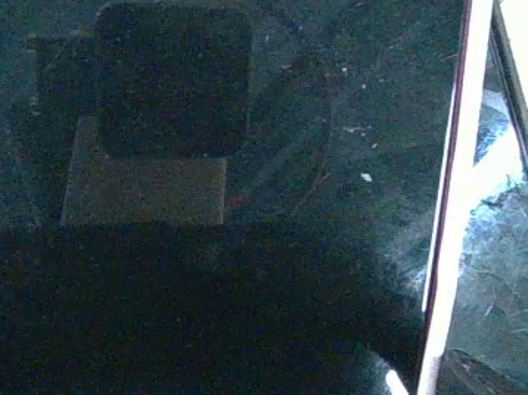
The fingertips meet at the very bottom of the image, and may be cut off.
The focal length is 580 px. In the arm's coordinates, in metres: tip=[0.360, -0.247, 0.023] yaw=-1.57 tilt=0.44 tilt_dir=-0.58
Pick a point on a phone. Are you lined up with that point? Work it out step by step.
Phone: pixel (211, 27)
Where the gripper would land: (189, 389)
Gap right in the picture ≈ 0.000 m
Gap up in the picture ≈ 0.055 m
Picture right, in the arm's axes = (cos(yaw), sin(yaw)) = (cos(-1.57), sin(-1.57)) = (0.001, -1.000)
Picture up, in the arm's axes = (-sin(yaw), cos(yaw)) = (1.000, 0.001)
Move = gap right × picture right + gap up × picture up = 0.000 × (0.001, -1.000) + 0.055 × (1.000, 0.001) = (0.055, 0.000) m
New position = tip + move = (0.360, -0.247) + (0.055, 0.000) = (0.415, -0.247) m
Distance to move = √(0.055² + 0.000²) = 0.055 m
Lined up (within 0.02 m)? 0.055 ≥ 0.02, so no
